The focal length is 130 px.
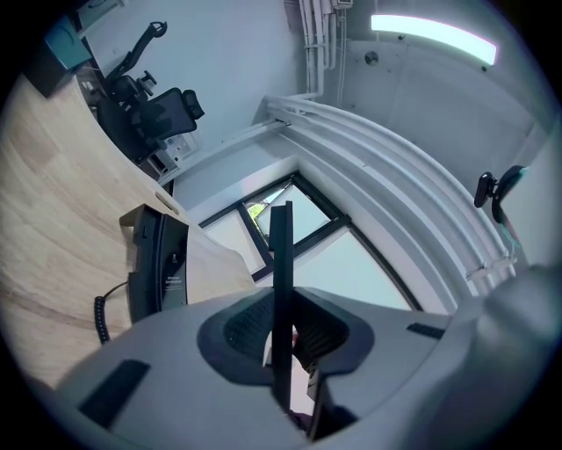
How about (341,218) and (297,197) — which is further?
(297,197)

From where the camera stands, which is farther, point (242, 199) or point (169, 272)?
point (242, 199)

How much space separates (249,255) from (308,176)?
1.099 meters

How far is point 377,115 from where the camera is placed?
52.57 inches

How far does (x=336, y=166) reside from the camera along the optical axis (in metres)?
1.250

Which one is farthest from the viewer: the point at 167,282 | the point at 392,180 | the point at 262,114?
the point at 262,114

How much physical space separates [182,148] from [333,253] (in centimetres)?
210.3

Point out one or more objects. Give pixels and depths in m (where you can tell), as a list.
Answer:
- thin flat black panel (281, 264): 0.107 m
- black coiled cord (100, 318)

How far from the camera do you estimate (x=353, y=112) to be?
160.9 cm

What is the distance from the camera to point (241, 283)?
61.9 centimetres

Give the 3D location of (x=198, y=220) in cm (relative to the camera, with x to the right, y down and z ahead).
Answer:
(-94.5, -4.3, 137.8)

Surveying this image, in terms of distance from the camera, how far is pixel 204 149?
147.9cm

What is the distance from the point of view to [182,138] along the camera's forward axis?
122.3cm

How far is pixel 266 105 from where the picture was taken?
1648mm

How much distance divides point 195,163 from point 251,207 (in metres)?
0.947

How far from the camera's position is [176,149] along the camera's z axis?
122.2 centimetres

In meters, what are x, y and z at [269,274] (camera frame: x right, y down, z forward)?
(-0.101, 0.424, 1.060)

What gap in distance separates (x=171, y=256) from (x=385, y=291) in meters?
1.418
